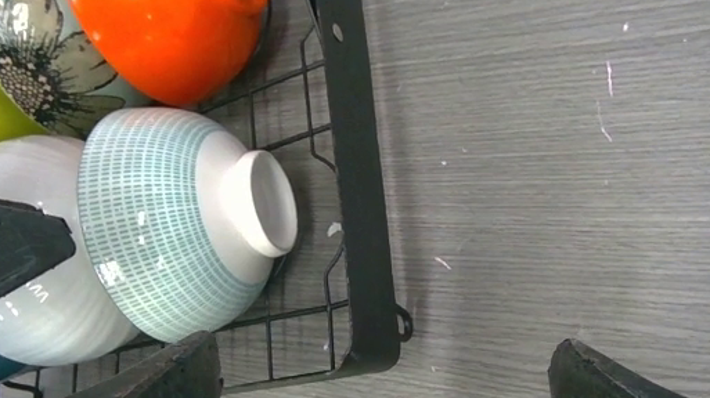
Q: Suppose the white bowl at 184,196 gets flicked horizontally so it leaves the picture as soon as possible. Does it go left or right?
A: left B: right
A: A: left
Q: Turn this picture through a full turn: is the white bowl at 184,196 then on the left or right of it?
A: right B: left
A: B: left
